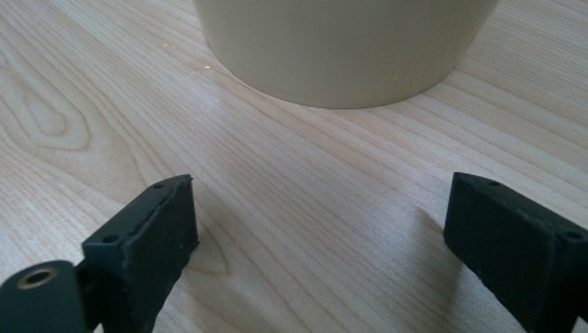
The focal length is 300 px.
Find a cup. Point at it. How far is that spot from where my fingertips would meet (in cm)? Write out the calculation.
Where the fingertips would meet: pixel (317, 189), depth: about 11.2 cm
Cup: pixel (329, 53), depth: about 10.1 cm
Forward = object depth - fingertip depth = 10.1 - 11.2 = -1.1 cm
Right of the fingertips: about 0.3 cm
Down from the fingertips: about -4.6 cm
Total distance = sqrt(forward^2 + right^2 + down^2) = sqrt((-1.1)^2 + 0.3^2 + (-4.6)^2) = 4.7 cm
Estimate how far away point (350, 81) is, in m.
0.111
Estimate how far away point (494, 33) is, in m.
0.148
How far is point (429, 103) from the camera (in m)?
0.127
